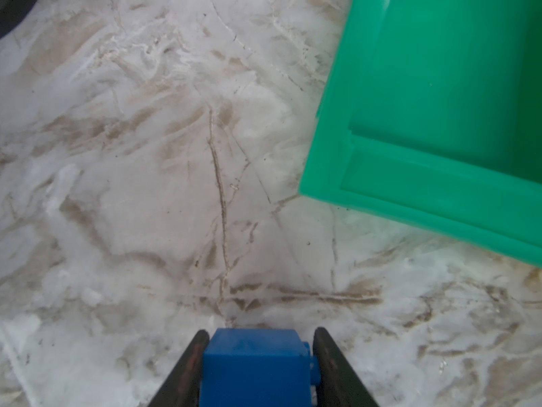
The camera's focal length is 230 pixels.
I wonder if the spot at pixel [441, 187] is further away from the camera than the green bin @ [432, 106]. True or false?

false

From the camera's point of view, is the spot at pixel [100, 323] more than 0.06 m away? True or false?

true

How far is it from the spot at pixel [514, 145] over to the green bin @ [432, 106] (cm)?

Best guess: 4.7 cm.

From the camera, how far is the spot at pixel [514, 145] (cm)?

Looks like 13.7 cm.

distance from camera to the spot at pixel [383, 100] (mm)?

It's 144 mm away.

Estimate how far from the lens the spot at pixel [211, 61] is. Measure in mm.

145 mm or so.

